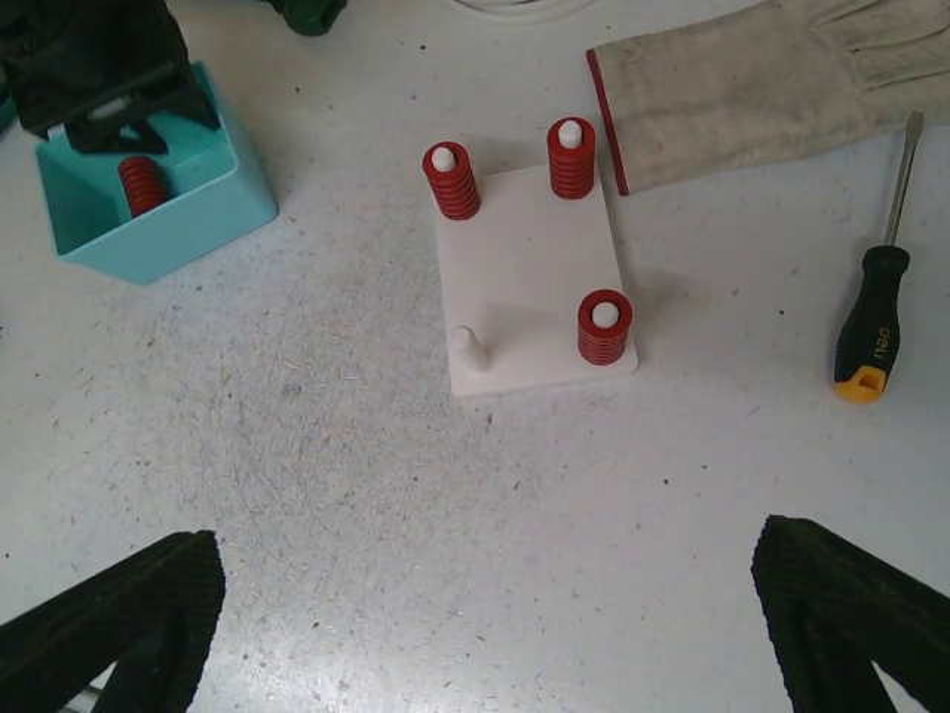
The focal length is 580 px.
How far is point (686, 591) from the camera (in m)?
0.334
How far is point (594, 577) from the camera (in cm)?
34.5
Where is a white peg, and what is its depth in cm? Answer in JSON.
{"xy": [466, 345], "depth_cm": 32.6}
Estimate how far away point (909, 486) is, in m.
0.330
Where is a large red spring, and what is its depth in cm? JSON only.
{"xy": [447, 164], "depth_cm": 36.0}
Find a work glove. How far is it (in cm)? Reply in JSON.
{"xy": [780, 80], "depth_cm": 39.2}
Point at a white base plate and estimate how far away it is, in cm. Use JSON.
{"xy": [520, 266], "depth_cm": 39.4}
